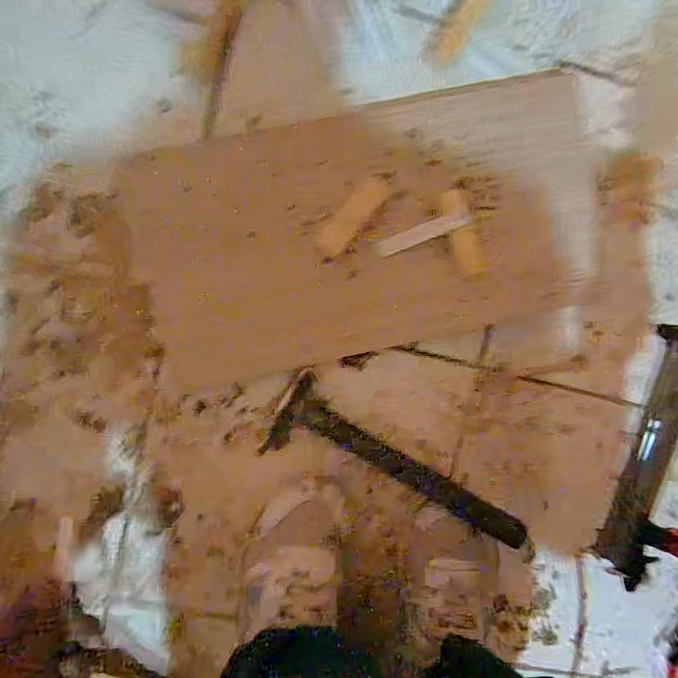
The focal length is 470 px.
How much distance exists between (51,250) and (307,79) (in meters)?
0.271

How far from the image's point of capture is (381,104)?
1.405ft

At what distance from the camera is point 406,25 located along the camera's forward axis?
42.0 centimetres

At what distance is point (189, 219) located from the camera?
0.428 meters

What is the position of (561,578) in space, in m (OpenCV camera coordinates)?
(0.231, 0.249, 0.479)

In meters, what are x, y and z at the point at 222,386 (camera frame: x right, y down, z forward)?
(-0.109, 0.045, 0.445)

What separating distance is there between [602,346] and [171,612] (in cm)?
49.8

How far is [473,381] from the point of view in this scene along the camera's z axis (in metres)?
0.465

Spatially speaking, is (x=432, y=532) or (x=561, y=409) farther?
(x=561, y=409)

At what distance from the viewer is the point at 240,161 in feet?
1.413

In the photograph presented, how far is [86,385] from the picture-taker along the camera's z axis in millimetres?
436

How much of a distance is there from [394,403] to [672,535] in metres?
0.241

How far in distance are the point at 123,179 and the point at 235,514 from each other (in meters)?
0.319

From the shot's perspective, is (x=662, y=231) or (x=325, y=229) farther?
(x=662, y=231)

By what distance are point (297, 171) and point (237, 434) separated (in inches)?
9.80

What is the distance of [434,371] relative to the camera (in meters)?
0.460

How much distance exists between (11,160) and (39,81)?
0.239 feet

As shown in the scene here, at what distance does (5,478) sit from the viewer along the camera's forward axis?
43.1cm

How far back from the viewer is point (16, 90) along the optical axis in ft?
1.362

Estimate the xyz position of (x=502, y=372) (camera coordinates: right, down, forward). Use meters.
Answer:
(0.163, 0.034, 0.468)

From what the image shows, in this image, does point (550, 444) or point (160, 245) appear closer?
point (160, 245)
